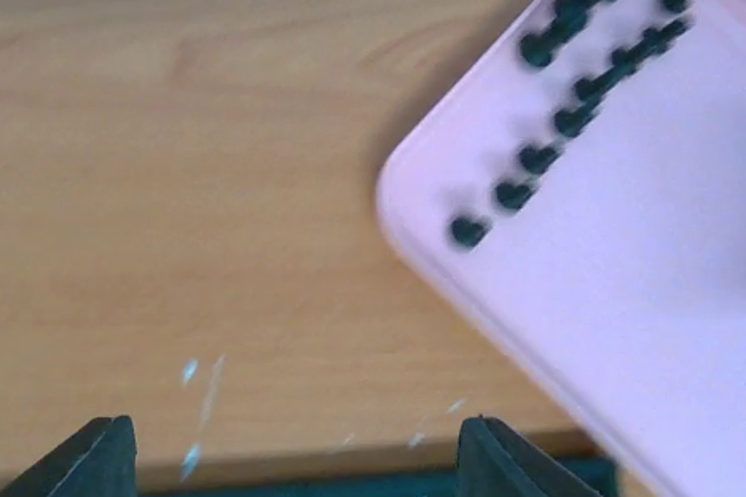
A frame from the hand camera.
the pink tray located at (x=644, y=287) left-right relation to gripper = right
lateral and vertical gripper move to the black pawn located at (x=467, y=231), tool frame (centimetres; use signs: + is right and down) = (+7.8, +4.9)
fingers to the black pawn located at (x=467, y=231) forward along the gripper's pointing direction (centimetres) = 18.8
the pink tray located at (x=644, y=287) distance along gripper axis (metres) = 0.191
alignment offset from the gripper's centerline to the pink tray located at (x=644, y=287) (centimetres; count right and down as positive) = (+16.9, +8.0)
